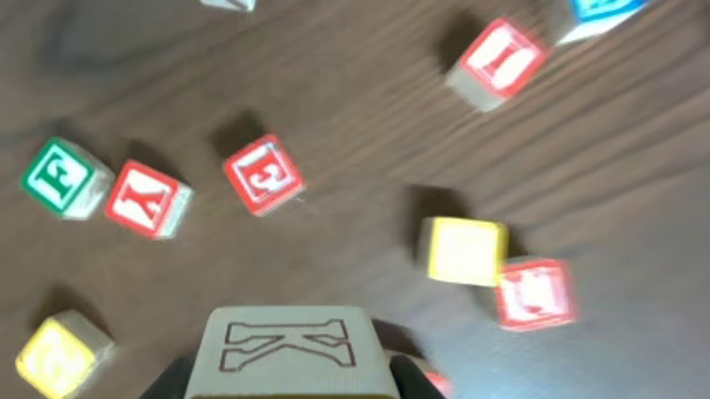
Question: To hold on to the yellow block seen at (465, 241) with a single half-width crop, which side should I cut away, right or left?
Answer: left

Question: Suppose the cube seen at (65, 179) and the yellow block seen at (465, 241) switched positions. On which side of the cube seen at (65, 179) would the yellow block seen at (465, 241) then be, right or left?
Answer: left

